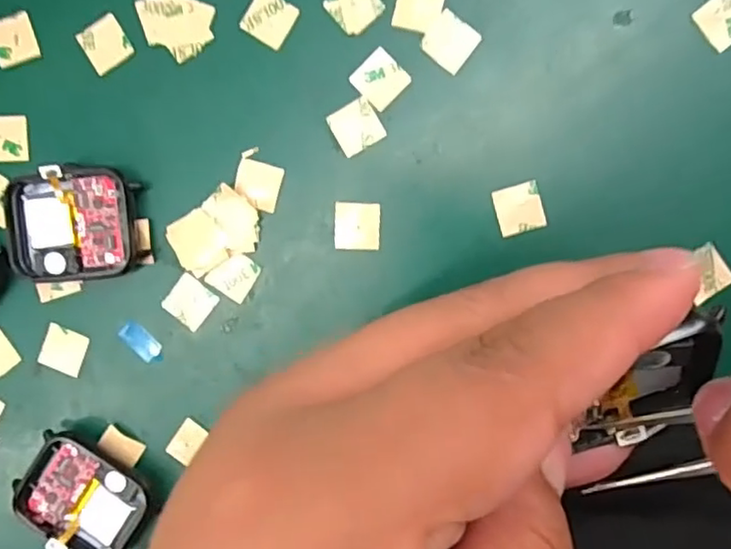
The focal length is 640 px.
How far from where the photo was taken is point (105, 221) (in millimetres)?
217

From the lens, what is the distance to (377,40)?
0.698 feet

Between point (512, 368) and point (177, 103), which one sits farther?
point (177, 103)

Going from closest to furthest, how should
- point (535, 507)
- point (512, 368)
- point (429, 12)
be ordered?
point (512, 368) → point (535, 507) → point (429, 12)

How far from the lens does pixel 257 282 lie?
0.223 m

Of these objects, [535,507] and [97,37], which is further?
[97,37]

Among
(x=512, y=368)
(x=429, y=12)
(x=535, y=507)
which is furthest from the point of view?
(x=429, y=12)

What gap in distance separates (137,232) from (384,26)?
10.9cm

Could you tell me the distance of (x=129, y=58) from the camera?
21.9 centimetres

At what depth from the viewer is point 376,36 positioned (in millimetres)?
213

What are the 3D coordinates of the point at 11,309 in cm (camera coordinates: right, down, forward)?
(-12.7, 1.2, 22.9)

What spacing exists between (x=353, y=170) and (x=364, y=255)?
0.029 metres

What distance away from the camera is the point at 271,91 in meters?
0.217

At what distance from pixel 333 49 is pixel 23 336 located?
0.491ft

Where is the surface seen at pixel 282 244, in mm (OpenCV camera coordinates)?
(-29, -10, 221)

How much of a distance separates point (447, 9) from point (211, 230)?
109mm

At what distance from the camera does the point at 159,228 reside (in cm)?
22.3

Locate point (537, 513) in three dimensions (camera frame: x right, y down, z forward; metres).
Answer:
(0.033, 0.045, 0.121)

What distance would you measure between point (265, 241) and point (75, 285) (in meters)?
0.071

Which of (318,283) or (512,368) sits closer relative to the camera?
(512,368)

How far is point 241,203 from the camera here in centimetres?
21.8

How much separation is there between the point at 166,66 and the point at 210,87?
17 millimetres

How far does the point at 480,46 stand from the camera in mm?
210
